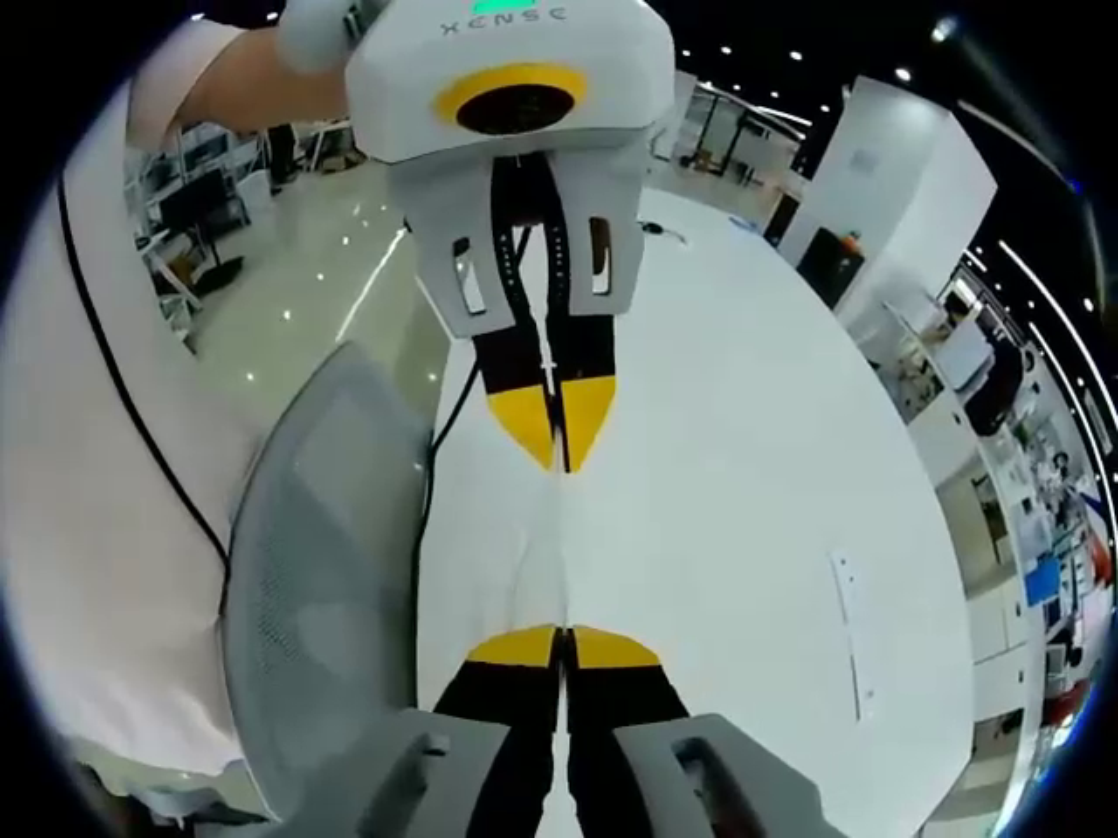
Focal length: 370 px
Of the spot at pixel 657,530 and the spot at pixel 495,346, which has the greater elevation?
spot at pixel 495,346
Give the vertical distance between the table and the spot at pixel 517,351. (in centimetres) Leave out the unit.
28.7
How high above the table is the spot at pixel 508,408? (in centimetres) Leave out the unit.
26.6
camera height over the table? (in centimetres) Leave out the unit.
37.6
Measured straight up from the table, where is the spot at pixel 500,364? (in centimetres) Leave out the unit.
28.1
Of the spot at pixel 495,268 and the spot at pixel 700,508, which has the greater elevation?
spot at pixel 495,268
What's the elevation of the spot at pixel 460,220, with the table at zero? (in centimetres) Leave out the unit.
32.9
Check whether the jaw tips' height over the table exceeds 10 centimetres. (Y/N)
Y.
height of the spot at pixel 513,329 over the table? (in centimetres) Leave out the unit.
29.4
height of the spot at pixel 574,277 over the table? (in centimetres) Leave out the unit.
31.5
